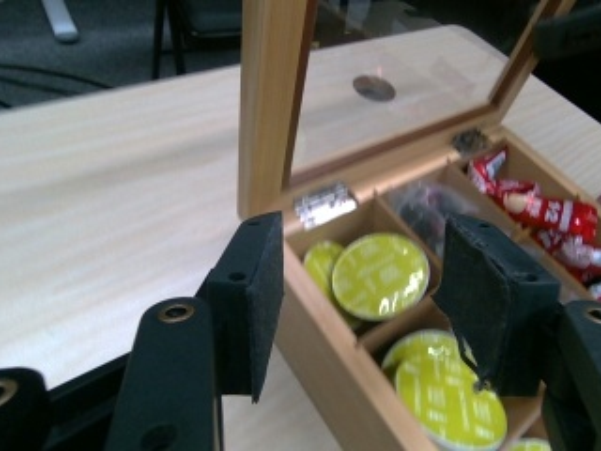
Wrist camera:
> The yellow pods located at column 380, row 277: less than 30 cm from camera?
yes
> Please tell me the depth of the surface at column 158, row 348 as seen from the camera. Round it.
6 cm
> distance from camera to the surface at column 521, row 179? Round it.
30 cm
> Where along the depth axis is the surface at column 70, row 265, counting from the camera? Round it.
27 cm
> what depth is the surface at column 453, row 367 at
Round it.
20 cm
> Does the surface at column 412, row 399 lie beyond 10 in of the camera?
no
